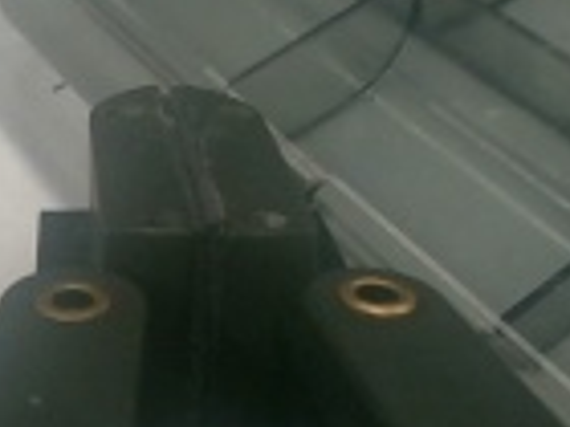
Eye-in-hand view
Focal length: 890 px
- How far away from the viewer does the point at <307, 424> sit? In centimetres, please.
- The point at <307, 424> sits 7.9 cm from the camera.
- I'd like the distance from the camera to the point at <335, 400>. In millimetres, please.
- From the lens, the point at <335, 400> is about 68 mm away.
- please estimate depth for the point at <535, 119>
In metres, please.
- The distance between the lens and the point at <535, 119> is 0.169 m.
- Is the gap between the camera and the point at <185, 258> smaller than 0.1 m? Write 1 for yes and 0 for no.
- 1
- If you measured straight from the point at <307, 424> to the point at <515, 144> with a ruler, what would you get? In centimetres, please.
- Straight-line distance, the point at <307, 424> to the point at <515, 144>: 10.6 cm.
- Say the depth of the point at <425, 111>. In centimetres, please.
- From the viewpoint of this photo, the point at <425, 111> is 17.8 cm away.
